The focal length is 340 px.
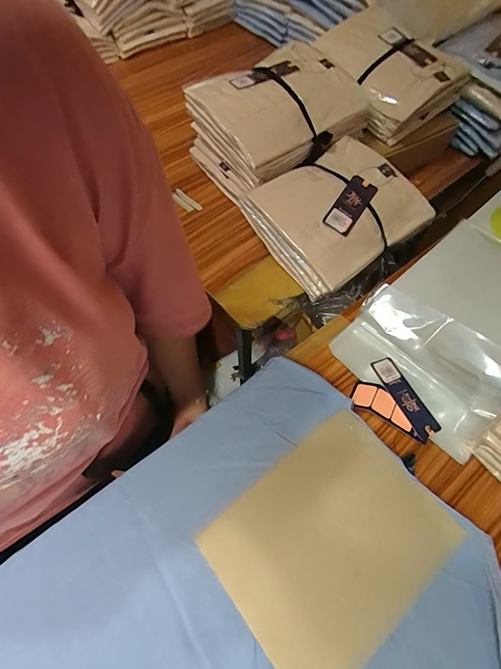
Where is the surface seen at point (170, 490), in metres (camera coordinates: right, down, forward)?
(-0.099, 0.194, 0.427)

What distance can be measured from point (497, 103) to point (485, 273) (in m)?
0.37

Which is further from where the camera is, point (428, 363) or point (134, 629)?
point (428, 363)

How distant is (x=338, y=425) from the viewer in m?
0.46

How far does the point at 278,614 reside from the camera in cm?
36.5

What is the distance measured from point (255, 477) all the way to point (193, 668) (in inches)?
7.45

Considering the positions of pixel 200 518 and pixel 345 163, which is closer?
pixel 200 518

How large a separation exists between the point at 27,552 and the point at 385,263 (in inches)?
27.03

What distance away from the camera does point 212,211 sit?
0.71 metres

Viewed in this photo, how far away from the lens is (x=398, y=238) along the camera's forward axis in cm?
57.5

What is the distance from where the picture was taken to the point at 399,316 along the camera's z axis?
505 millimetres

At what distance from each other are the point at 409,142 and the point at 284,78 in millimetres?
296

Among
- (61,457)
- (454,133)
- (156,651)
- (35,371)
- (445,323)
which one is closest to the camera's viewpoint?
(35,371)

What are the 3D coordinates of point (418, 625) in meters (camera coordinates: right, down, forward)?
(0.174, 0.301, 0.356)

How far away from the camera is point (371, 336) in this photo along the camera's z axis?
53.7cm

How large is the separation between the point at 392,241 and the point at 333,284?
0.15 metres

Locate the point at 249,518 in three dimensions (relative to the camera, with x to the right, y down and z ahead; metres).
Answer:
(-0.002, 0.222, 0.415)

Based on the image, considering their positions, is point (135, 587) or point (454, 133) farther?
point (454, 133)

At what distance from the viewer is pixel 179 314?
381 millimetres

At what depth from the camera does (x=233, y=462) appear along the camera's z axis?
44.3cm

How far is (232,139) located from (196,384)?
39.5 centimetres

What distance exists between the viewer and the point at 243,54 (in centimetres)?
105.8

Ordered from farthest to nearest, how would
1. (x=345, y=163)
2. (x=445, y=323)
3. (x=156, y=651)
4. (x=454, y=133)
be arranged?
(x=454, y=133)
(x=345, y=163)
(x=445, y=323)
(x=156, y=651)
